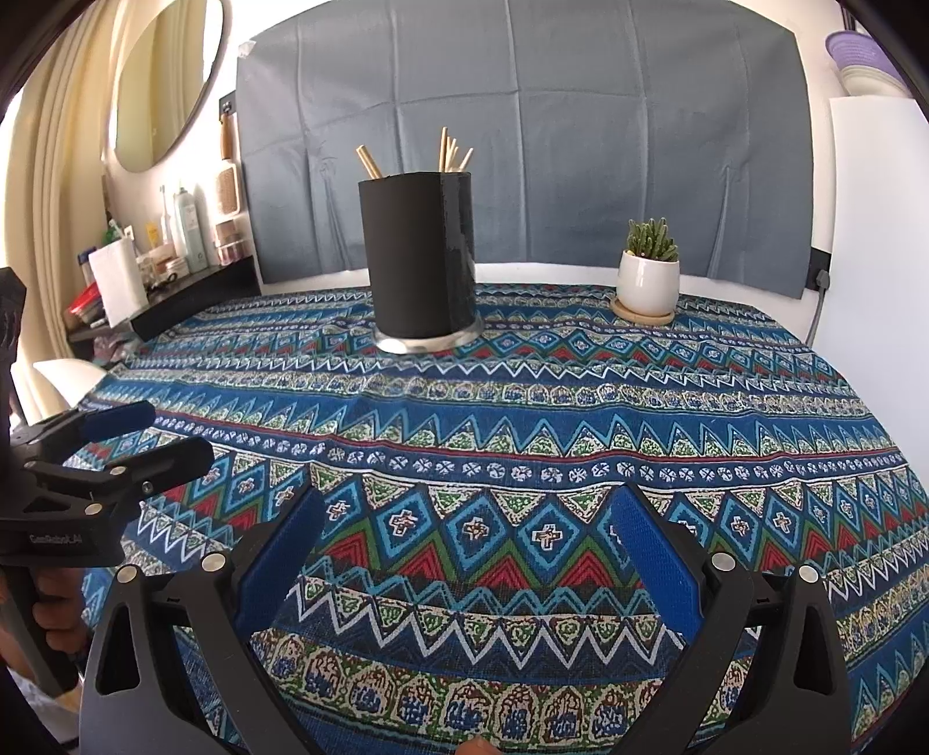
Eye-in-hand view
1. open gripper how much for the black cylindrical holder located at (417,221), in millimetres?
Somewhere near 98mm.
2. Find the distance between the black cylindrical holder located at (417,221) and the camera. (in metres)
0.274m from the camera.
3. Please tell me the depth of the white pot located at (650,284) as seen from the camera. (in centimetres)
Approximately 34.7cm.
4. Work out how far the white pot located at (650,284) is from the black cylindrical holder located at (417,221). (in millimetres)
It's about 258mm.
